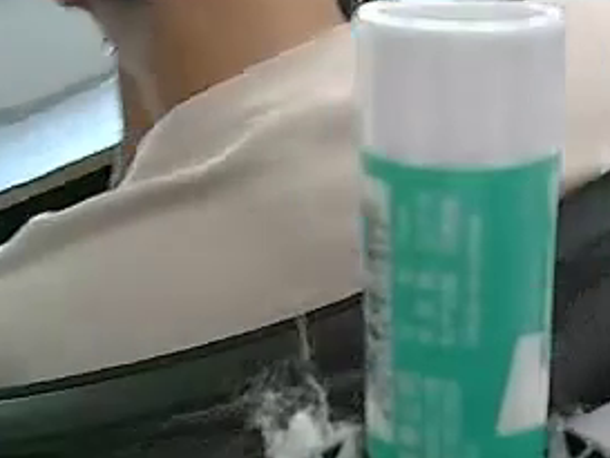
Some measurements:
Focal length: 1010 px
Which of pixel (300, 5) and pixel (405, 36) is at the front, depth-wise?
Pixel (405, 36) is closer.
Which of pixel (173, 282) and pixel (477, 282) is at the front, depth-wise?
Pixel (477, 282) is closer.
Which of the green glue stick seen at (459, 300) and pixel (316, 14) is at the front, depth-wise?
The green glue stick seen at (459, 300) is closer.
